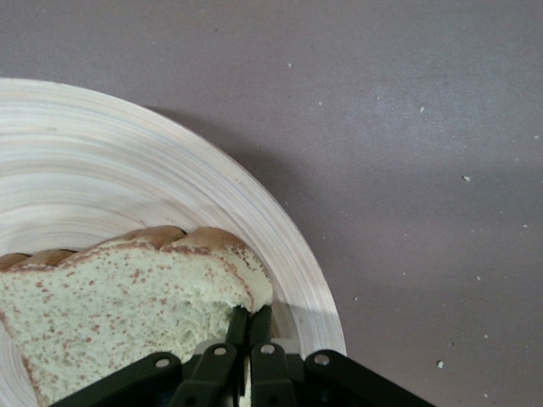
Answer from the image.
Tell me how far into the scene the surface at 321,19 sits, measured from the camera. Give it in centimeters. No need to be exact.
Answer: 16 cm.
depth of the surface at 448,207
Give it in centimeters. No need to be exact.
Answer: 18 cm.
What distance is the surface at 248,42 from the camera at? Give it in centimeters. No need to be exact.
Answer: 17 cm.
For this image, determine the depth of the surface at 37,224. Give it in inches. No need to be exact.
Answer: 7 in.
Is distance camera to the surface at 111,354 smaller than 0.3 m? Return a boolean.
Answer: True
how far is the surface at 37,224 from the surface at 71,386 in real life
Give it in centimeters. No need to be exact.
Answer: 8 cm.
